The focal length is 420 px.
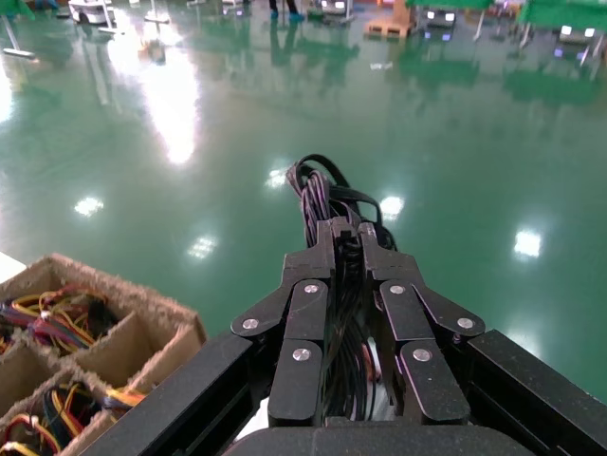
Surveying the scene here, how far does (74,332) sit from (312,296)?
0.489 metres

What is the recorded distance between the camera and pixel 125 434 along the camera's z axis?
2.83 inches

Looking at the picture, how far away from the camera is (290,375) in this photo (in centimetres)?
8.3

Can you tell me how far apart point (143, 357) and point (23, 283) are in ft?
0.623

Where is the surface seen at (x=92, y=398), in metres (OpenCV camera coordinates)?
(-0.226, 0.183, 0.448)

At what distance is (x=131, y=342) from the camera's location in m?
0.522

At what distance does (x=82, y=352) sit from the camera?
47.9 cm

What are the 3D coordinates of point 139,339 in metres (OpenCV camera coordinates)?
(-0.208, 0.142, 0.533)

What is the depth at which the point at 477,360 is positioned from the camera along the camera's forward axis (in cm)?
9.0

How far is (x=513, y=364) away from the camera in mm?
85

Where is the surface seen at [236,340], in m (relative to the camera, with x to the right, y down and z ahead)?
(-0.015, 0.026, 0.096)

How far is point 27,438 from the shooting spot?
406 millimetres

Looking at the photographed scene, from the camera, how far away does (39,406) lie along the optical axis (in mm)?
425

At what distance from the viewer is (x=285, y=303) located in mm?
110
